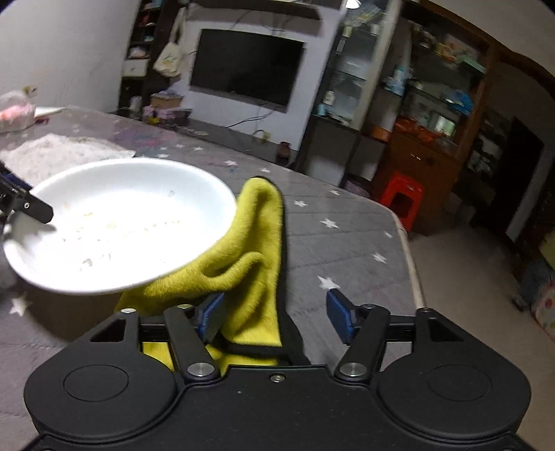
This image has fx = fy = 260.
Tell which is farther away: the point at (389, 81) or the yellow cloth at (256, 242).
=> The point at (389, 81).
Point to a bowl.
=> (121, 222)
